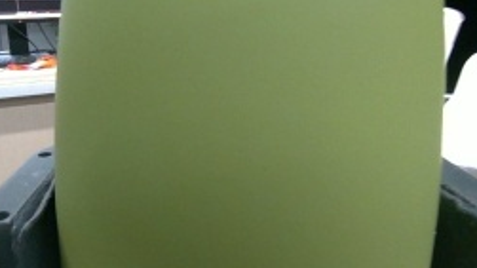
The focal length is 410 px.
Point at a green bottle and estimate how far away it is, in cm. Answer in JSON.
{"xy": [249, 90], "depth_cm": 5.4}
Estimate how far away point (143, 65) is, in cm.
5.6
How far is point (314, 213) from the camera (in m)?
0.058
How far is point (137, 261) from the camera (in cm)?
6.3
